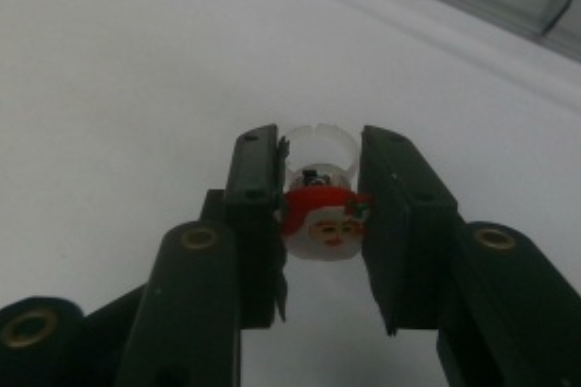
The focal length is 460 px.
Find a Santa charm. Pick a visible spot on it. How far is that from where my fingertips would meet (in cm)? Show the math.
Where the fingertips would meet: pixel (310, 169), depth ≈ 11.2 cm
Santa charm: pixel (326, 211), depth ≈ 8.7 cm
Forward = object depth - fingertip depth = 8.7 - 11.2 = -2.5 cm
Right of the fingertips ≈ 0.1 cm
Down from the fingertips ≈ 0.7 cm
Straight-line distance = √(forward² + right² + down²) = √((-2.5)² + 0.1² + 0.7²) = 2.6 cm
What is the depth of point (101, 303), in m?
0.145
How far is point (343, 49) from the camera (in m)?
0.189
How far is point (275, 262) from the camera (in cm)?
7.8
